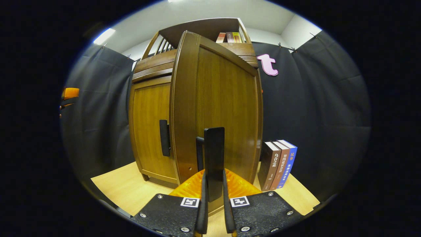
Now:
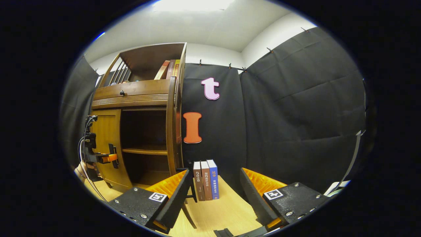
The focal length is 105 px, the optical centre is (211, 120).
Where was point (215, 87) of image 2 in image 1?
[272, 63]
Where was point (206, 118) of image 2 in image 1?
[267, 94]
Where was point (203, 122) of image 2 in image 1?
[265, 98]
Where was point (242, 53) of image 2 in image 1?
[283, 35]
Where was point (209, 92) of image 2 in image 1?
[267, 67]
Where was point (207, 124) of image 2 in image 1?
[269, 101]
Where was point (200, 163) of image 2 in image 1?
[273, 143]
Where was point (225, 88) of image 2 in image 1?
[281, 65]
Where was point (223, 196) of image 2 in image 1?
[286, 185]
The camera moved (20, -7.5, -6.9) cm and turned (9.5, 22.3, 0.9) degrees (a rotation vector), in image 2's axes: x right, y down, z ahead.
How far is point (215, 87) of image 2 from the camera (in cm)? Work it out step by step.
Same point in image 1: (272, 63)
Lens distortion: too large to triangulate
Depth ~ 112.1 cm
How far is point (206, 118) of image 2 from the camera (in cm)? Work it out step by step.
Same point in image 1: (267, 94)
Lens distortion: too large to triangulate
Depth ~ 103.7 cm
